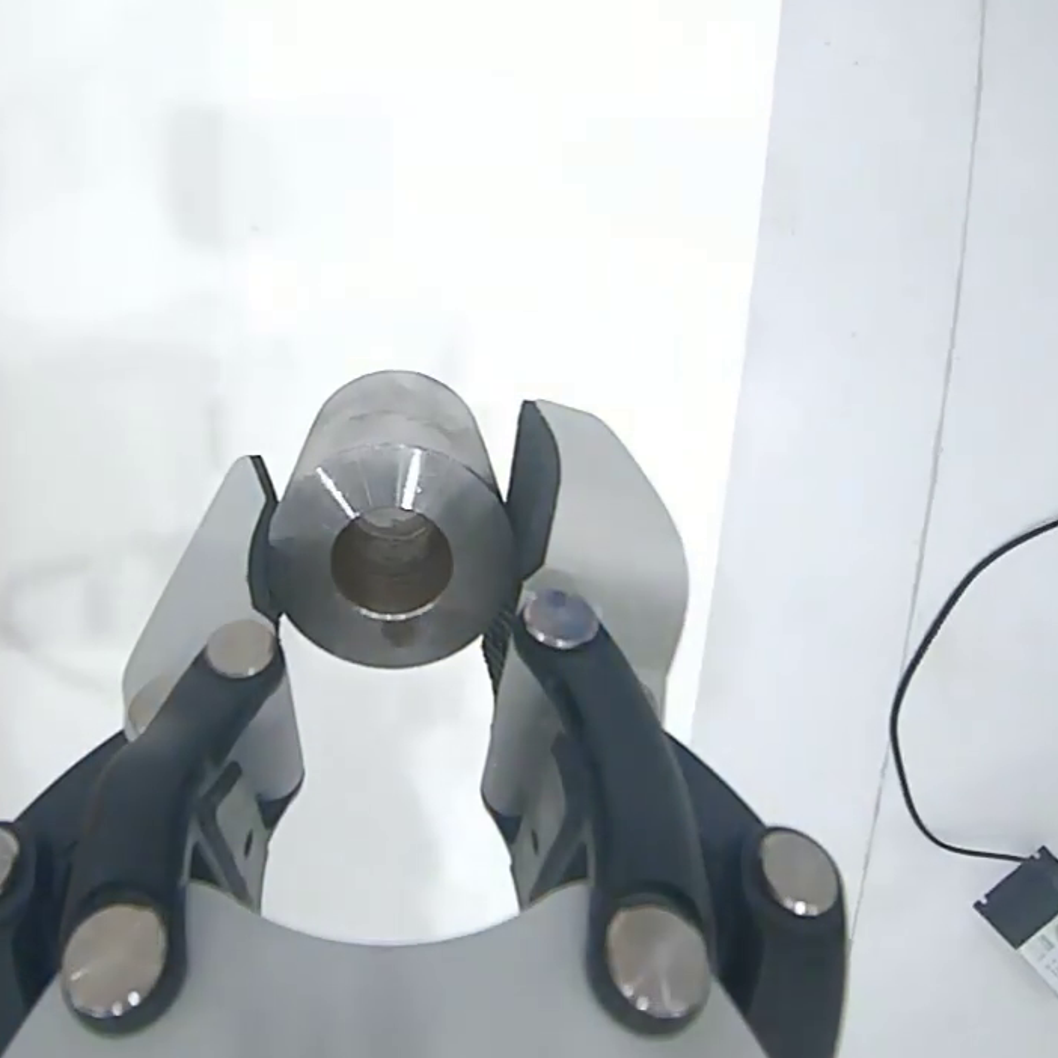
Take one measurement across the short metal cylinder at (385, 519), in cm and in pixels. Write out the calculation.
Actual size ~ 3.3 cm
Endpoints: (270, 525), (505, 514)
Size in pixels = sqrt((505 - 270)**2 + (525 - 514)**2) = 235 px
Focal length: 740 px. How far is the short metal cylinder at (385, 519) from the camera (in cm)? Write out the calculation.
Distance from the camera = focal length * actual size / size in pixels = 740 * 3.3 / 235 = 10.4 cm
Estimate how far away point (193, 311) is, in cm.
23.8
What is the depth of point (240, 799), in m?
0.08
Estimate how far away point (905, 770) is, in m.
0.91
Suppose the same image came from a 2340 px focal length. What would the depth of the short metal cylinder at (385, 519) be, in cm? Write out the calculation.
Distance from the camera = focal length * actual size / size in pixels = 2340 * 3.3 / 235 = 32.9 cm
